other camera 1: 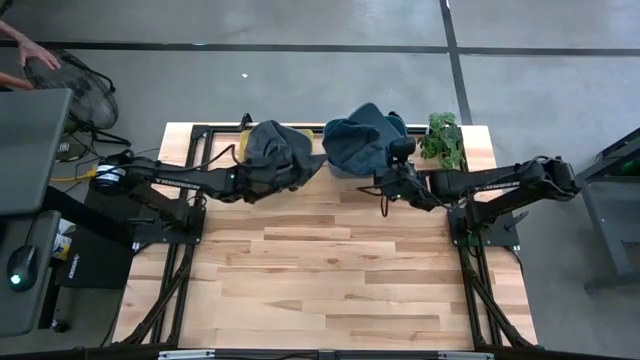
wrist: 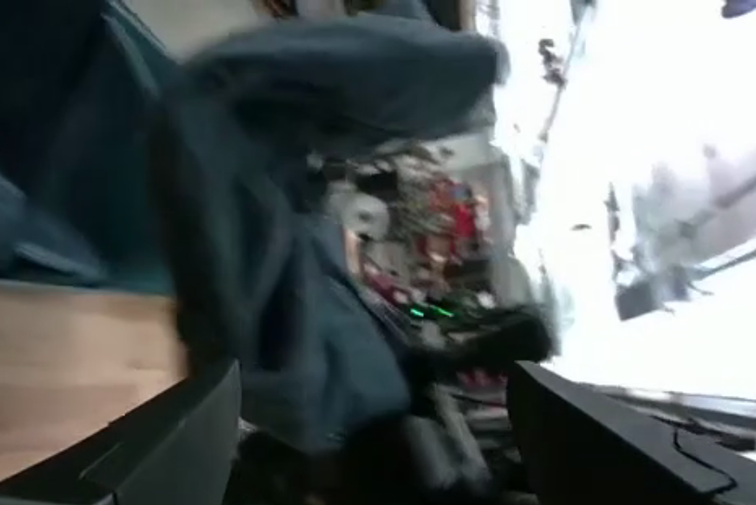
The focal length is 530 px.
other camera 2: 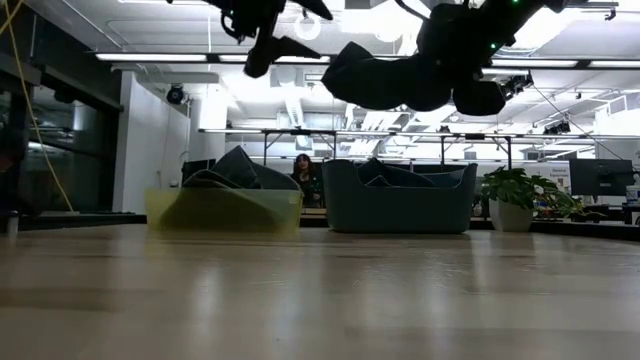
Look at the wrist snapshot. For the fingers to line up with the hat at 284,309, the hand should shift 2.7 centimetres to the left.
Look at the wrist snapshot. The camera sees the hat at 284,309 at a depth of 16.9 centimetres.
